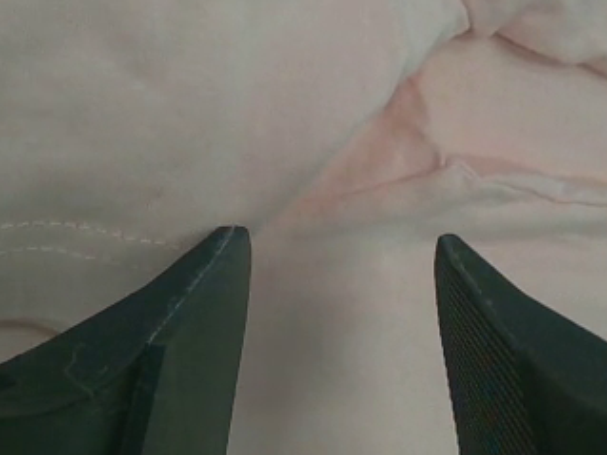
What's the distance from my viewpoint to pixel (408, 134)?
17 centimeters.
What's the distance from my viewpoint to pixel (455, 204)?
18 centimeters.
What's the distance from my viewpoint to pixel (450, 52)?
19 centimeters.
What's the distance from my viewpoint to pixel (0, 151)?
14 centimeters.
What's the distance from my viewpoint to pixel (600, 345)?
9 centimeters.
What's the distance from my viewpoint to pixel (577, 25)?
18 centimeters.
